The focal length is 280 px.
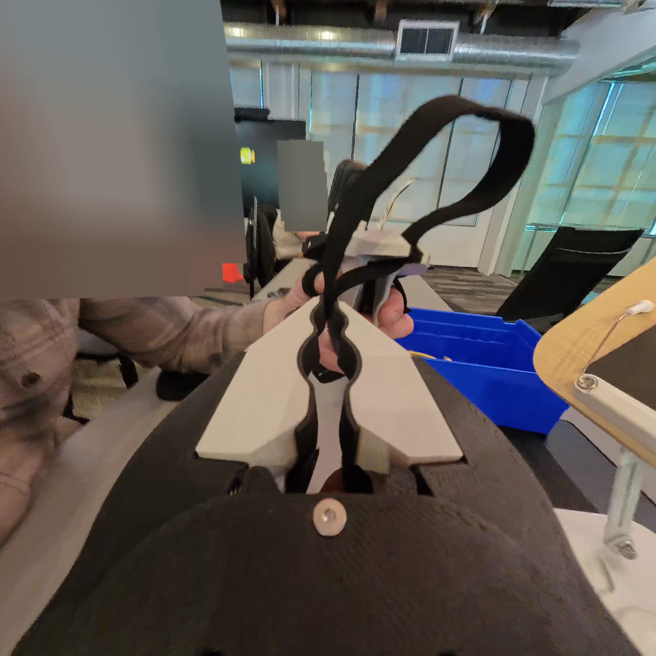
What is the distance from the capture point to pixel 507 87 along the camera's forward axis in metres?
4.036

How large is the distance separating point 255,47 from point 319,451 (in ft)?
15.947

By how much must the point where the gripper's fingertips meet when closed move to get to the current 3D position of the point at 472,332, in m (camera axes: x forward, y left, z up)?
(0.400, -0.290, -0.025)

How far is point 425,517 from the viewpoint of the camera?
0.049 meters

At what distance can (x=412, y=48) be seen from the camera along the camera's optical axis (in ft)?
10.727

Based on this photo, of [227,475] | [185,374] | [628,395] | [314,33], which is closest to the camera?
[227,475]

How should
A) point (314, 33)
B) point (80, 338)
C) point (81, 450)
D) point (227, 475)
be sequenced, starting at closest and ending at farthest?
1. point (227, 475)
2. point (81, 450)
3. point (80, 338)
4. point (314, 33)

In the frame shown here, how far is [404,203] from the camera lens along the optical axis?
15.500 ft

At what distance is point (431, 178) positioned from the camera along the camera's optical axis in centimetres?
456.9

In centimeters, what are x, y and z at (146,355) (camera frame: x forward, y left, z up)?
(37.8, 25.0, -3.8)

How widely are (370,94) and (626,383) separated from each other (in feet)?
17.568

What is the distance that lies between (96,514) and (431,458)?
355mm

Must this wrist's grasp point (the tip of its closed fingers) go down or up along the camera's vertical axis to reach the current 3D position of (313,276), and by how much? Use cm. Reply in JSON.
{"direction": "up", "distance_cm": 2.6}

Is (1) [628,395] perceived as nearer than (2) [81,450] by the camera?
Yes

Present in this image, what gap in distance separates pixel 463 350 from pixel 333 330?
0.516 metres

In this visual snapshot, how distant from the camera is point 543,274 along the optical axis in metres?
0.963

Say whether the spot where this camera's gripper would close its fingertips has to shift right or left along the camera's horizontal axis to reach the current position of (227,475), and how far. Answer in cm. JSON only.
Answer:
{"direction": "left", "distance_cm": 2.2}

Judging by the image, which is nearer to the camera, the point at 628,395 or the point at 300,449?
the point at 300,449

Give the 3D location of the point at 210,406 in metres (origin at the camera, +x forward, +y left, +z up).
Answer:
(0.075, 0.032, -0.021)

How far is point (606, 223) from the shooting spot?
14.792ft

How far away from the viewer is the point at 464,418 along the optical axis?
7.3 cm

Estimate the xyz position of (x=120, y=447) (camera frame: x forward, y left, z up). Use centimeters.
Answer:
(33.8, 25.5, -14.7)

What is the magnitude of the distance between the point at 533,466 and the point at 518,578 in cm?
39.7

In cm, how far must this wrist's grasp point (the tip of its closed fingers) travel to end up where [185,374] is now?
36.8

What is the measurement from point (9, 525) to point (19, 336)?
16.5 cm

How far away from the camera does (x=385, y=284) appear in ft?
0.599

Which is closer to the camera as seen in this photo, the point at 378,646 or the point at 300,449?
the point at 378,646
